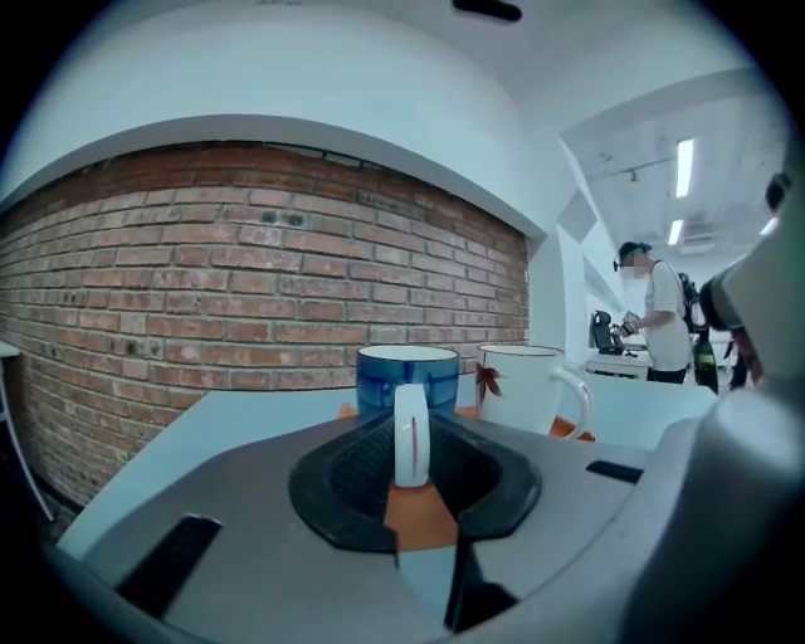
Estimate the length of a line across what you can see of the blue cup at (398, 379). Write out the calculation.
Real size: about 6.6 cm
Edge pixels: (356, 379), (457, 379)
Size in the image = 457 - 356 = 101 px
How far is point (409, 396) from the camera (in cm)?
10.3
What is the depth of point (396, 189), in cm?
55.5
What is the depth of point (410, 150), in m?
0.425
